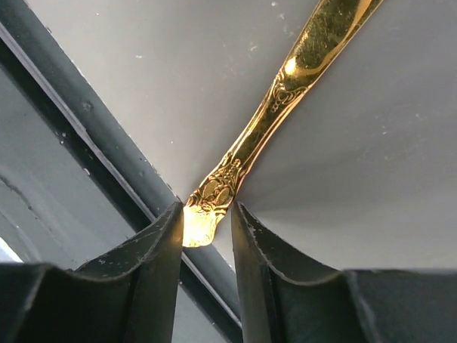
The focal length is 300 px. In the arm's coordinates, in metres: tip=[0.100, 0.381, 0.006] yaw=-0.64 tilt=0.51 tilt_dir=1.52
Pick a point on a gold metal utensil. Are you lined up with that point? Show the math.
Gold metal utensil: at (347, 3)
Where the gripper would land: (207, 204)
Error right in the image ~ 0.049 m
Error up in the image ~ 0.089 m
Image right, in the arm's axes = (cos(yaw), sin(yaw)) = (cos(-0.64), sin(-0.64)) = (0.802, -0.597)
Image up, in the arm's axes = (-sin(yaw), cos(yaw)) = (0.597, 0.802)
Move = error right * image right + error up * image up = 0.049 * (0.802, -0.597) + 0.089 * (0.597, 0.802) = (0.092, 0.042) m
Target = tip + move = (0.100, 0.381) + (0.092, 0.042) = (0.192, 0.423) m
Distance to move = sqrt(0.092**2 + 0.042**2) = 0.101 m
Lined up (within 0.02 m)? 0.101 >= 0.02, so no
